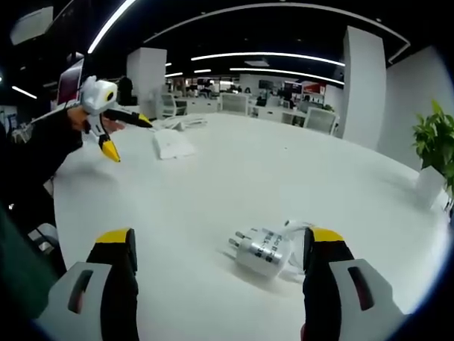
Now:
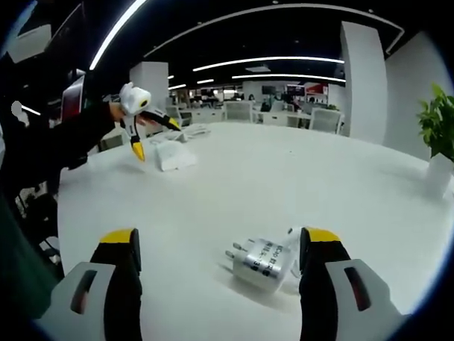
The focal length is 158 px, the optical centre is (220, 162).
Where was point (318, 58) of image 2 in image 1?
[319, 58]
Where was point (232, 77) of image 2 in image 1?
[229, 69]
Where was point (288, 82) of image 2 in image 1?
[285, 79]
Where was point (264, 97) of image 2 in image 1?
[260, 91]
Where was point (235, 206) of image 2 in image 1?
[233, 197]
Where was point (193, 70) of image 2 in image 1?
[191, 59]
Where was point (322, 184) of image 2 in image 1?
[315, 182]
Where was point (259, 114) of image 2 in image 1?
[254, 108]
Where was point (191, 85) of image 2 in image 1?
[188, 74]
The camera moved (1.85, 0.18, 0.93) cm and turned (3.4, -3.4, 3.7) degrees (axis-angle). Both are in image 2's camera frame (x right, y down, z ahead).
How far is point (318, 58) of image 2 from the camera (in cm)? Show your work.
In image 1: (319, 58)
Lens distortion: too large to triangulate
Estimated depth ≈ 316.2 cm
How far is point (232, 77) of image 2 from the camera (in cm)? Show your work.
In image 1: (229, 69)
Lens distortion: too large to triangulate
Estimated depth ≈ 503.2 cm
